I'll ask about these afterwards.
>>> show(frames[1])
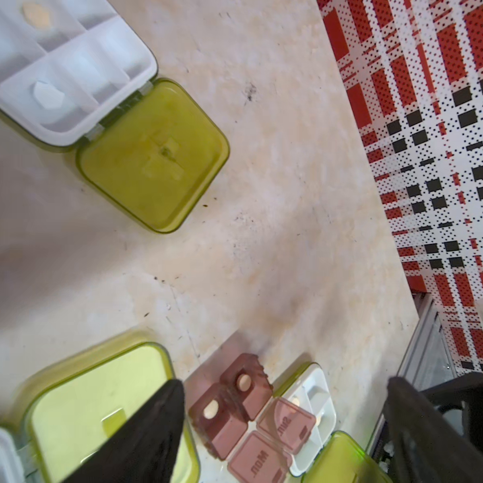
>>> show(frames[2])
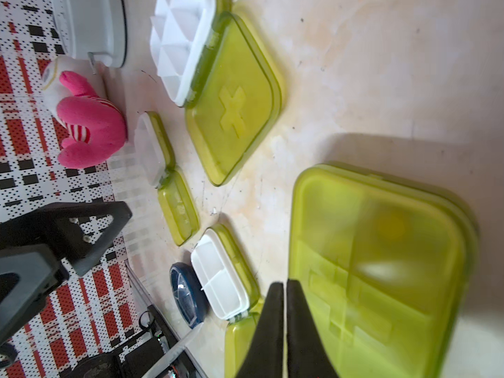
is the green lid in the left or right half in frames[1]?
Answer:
left
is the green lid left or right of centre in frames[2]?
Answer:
right
